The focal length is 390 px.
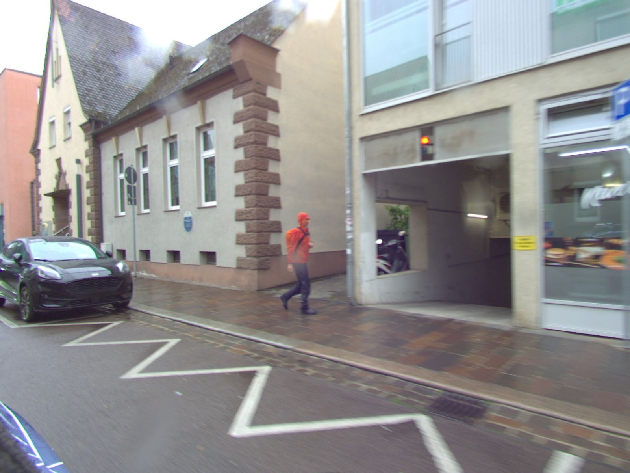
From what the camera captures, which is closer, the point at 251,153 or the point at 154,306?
the point at 251,153

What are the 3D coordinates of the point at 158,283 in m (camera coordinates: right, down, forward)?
(-5.11, 1.49, 13.19)

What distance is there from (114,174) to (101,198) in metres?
1.45

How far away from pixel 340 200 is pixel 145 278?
693 centimetres

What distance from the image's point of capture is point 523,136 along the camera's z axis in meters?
5.45

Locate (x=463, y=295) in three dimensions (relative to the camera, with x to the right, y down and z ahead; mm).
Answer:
(4205, 1627, 10900)

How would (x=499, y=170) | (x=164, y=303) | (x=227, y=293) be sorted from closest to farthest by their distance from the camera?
(x=227, y=293)
(x=499, y=170)
(x=164, y=303)

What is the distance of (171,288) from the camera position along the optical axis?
1288 cm

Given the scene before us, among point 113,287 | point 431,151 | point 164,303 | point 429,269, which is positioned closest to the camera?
point 431,151

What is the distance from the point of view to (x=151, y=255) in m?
13.7

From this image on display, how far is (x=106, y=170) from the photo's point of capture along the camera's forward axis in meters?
16.2

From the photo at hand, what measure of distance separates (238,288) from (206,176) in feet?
11.9

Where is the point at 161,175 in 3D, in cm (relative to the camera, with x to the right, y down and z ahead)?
(-500, -192, 1308)

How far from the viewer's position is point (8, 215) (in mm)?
26167

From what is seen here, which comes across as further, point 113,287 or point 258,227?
point 258,227

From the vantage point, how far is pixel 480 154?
5.98 meters

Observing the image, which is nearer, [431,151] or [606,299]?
[606,299]

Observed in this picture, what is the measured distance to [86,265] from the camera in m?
7.45

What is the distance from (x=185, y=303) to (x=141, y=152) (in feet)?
19.3

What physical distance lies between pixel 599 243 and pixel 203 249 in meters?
9.52

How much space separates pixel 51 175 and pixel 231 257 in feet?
49.1

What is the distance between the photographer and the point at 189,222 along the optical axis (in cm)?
1196

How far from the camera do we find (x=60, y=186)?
19437mm
